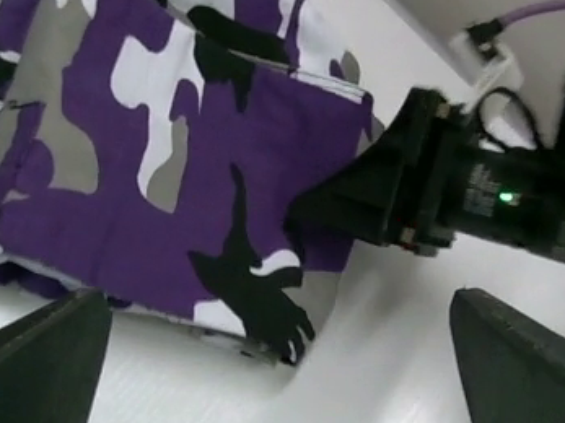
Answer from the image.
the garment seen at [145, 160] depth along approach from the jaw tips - 19.9 centimetres
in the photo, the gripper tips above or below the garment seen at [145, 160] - below
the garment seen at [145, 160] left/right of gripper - left
